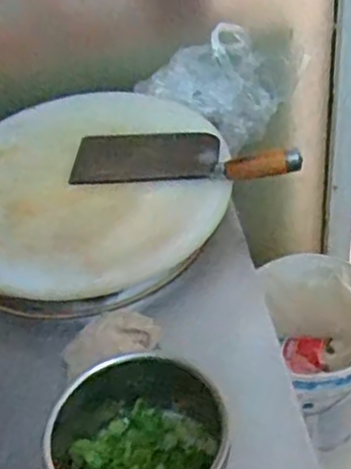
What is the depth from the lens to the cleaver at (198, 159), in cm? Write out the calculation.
Edge pixels: (74, 160), (301, 154)
Actual size across the view ≈ 29.4 cm
Size in pixels = √((301 − 74)² + (160 − 154)²) = 227 px
Focal length ≈ 710 px
Distance = focal length × actual size ÷ size in pixels = 710 × 29.4 ÷ 227 = 92.0 cm
